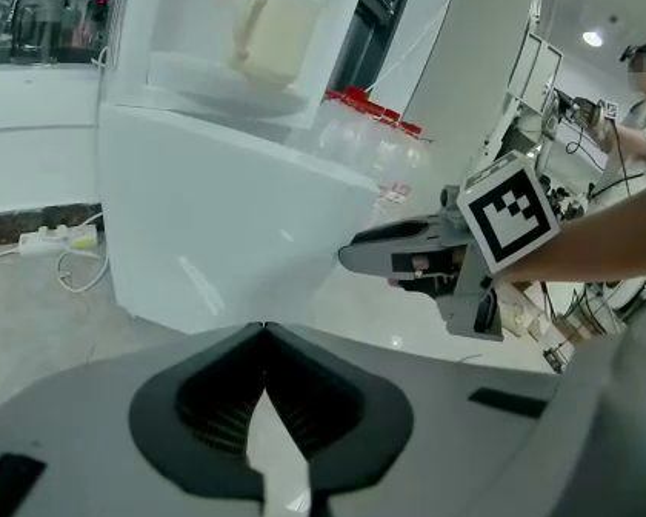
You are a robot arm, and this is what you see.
1. Estimate the distance from the camera to the spot at pixel column 82, row 288. Use mm.
321
2. Let me know whether the spot at pixel column 317, row 225 is farther from the camera than 500 mm. Reply YES or NO.
NO
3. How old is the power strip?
Can't tell from the photo.
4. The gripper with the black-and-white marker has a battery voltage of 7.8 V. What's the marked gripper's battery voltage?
7.8 V
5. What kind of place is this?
An indoor room.
6. Is it the case that the spot at pixel column 409, row 26 is closer to the camera than the point at column 271, row 36? Reply YES or NO.
NO
7. How far off is the point at column 271, row 36 from the spot at pixel column 400, row 299? Use mm.
768
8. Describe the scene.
A wrist or hand-held camera looks past its dark gripper jaws toward a white, open appliance-like unit with a cream container inside. On the right, an arm reaches in with another gripper carrying a black-and-white marker, near clear bottles with red caps. A white power strip and cable lie on the floor at the left.
